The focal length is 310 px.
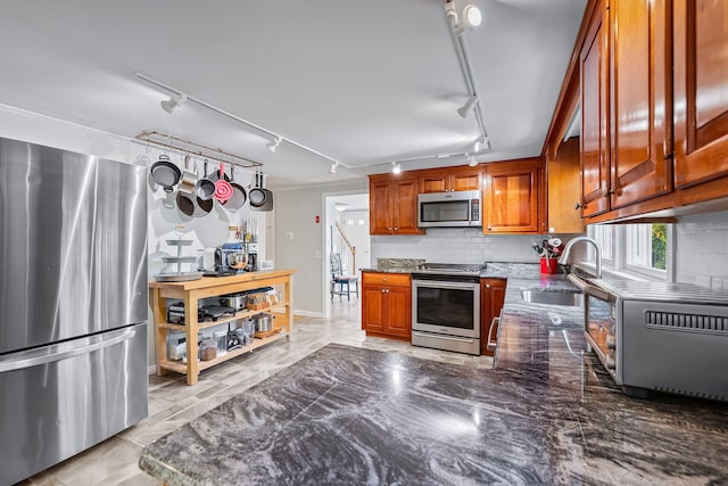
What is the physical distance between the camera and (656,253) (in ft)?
6.08

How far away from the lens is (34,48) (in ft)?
5.23

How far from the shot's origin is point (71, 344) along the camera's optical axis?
1.77m

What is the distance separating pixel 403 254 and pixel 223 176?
2.62 meters

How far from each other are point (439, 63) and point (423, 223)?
8.26 ft

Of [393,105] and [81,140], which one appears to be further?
[81,140]

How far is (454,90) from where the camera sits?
2.00m

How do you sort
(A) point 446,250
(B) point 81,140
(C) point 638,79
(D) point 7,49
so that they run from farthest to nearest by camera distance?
(A) point 446,250
(B) point 81,140
(D) point 7,49
(C) point 638,79

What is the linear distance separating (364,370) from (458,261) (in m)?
3.56

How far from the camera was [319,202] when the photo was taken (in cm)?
523

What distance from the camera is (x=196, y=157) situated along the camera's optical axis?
11.7ft

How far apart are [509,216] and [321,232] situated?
2.87 meters

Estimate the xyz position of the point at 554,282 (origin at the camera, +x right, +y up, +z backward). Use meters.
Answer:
(1.76, -0.37, -2.88)

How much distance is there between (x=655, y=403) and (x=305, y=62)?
2.00 meters

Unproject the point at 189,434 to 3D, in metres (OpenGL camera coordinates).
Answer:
(-0.37, -0.41, -0.67)

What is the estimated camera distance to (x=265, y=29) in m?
1.45

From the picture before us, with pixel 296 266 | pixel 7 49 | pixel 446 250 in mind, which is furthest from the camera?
pixel 296 266

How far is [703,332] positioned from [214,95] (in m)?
2.55

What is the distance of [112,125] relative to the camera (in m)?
2.65

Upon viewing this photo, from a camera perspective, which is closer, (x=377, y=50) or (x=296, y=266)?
(x=377, y=50)

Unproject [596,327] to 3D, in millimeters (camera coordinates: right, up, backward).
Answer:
(844, -305, -1132)

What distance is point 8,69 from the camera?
1802 mm

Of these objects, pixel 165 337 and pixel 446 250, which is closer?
pixel 165 337
